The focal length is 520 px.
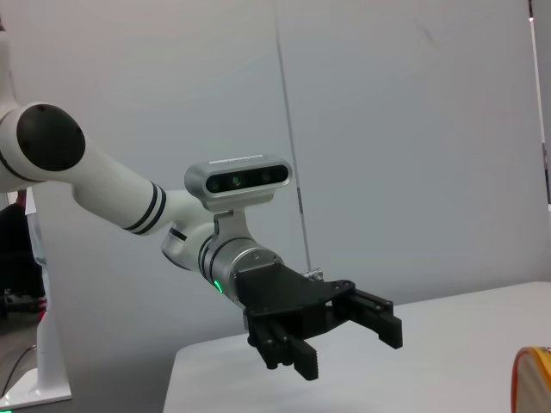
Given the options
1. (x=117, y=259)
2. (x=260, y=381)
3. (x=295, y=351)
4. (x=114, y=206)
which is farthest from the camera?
(x=117, y=259)

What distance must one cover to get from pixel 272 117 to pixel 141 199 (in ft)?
1.107

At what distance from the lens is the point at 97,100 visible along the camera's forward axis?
0.791 meters

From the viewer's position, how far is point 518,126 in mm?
844

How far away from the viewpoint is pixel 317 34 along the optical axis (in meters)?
0.807

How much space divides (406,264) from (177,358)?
39.3 cm

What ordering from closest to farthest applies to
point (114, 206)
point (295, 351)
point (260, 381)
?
point (295, 351) < point (114, 206) < point (260, 381)

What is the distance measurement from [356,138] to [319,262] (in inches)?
8.29

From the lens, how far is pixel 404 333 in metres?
0.705

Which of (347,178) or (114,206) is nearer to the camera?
(114,206)

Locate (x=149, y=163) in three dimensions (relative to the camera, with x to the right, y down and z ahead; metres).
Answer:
(-0.204, -0.069, 0.807)

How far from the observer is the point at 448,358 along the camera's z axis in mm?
611

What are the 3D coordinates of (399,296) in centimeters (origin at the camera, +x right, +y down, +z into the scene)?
(19.5, 14.7, 86.8)

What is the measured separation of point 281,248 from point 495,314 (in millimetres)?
329

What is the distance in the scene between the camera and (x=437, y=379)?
56.2 cm

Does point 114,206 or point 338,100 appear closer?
point 114,206

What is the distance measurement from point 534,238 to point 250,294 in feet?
2.003

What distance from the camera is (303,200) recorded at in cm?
83.7

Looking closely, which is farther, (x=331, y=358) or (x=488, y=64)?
(x=488, y=64)

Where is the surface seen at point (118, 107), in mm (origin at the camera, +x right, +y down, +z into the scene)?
(-247, -153, 795)

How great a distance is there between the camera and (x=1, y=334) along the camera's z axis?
2.537 metres

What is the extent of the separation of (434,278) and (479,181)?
17.3cm

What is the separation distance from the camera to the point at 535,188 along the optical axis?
33.72 inches
